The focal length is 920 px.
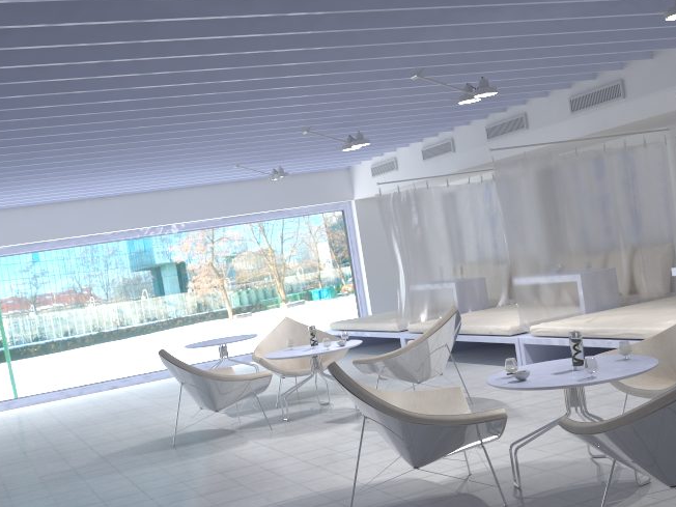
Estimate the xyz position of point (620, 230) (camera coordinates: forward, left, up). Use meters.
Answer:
(8.68, -2.64, 0.21)

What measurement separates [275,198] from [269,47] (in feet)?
24.6

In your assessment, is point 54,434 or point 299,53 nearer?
point 299,53

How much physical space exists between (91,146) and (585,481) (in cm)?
490

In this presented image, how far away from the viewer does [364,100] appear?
25.5 feet

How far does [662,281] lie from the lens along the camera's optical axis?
8891 mm

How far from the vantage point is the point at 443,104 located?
849 centimetres

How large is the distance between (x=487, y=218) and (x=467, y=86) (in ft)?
13.1

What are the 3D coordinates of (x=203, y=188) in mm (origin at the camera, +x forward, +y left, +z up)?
(12262, 1787, 864)

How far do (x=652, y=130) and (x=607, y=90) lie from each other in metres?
1.23

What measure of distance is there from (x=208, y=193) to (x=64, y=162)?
391cm

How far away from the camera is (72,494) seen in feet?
19.3

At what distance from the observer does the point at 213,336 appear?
1400 centimetres

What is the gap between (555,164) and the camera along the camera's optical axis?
8425mm

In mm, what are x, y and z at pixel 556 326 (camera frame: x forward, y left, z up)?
(7728, -1829, -611)

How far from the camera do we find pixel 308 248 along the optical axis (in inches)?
580

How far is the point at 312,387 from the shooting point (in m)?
9.14

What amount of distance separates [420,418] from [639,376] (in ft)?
5.70

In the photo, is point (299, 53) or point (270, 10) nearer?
point (270, 10)

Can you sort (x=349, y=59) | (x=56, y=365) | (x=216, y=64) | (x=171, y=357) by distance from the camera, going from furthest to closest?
(x=56, y=365) → (x=171, y=357) → (x=349, y=59) → (x=216, y=64)

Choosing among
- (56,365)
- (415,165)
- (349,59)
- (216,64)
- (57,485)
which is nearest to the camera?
(216,64)

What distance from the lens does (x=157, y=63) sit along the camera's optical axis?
5.29m

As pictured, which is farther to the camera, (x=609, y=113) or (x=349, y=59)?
(x=609, y=113)
